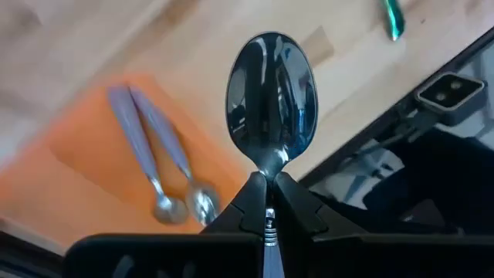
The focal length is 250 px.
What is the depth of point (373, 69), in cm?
25.9
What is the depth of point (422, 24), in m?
0.251
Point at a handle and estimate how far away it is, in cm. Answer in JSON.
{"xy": [157, 119], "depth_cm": 22.2}
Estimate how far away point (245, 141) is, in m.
0.097
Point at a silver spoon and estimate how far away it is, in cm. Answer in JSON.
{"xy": [170, 212], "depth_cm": 26.6}
